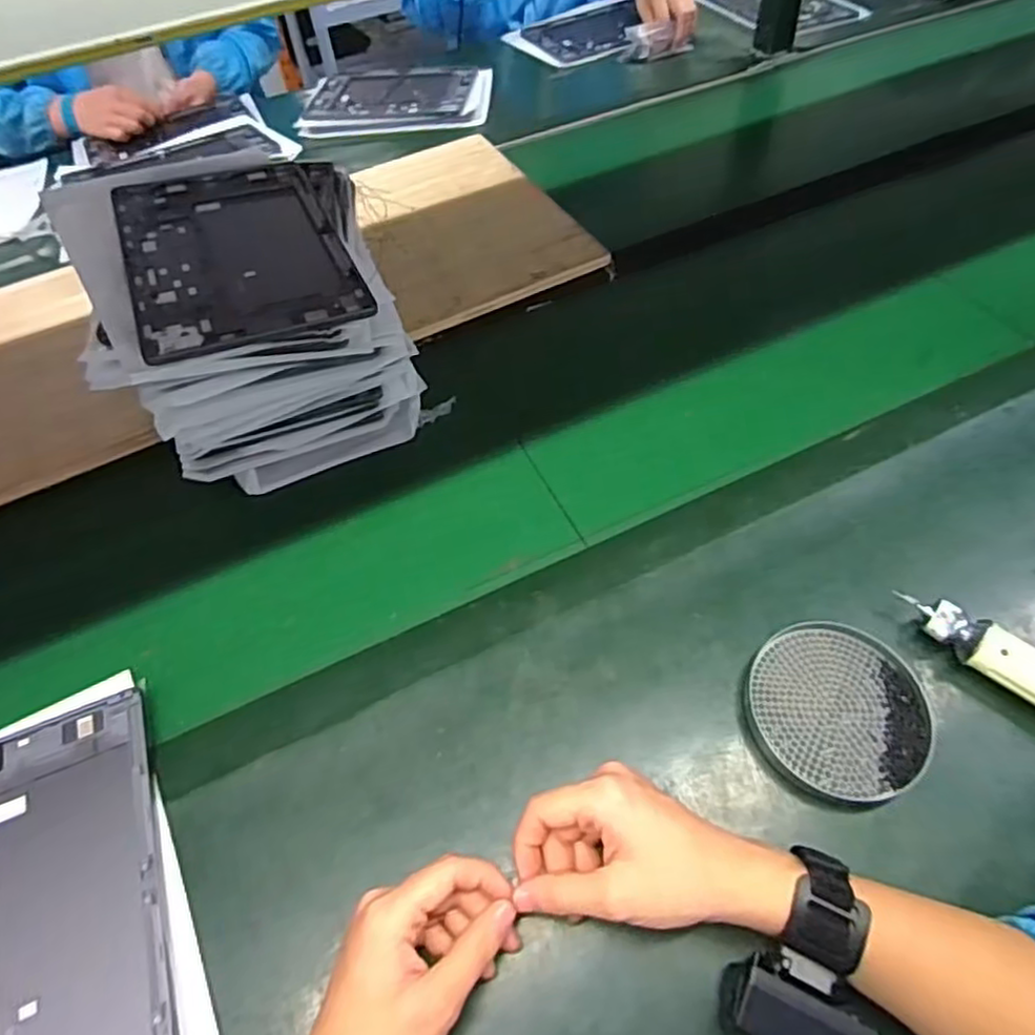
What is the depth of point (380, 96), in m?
1.09
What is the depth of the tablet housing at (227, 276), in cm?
57.3
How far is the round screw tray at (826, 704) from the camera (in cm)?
46.3
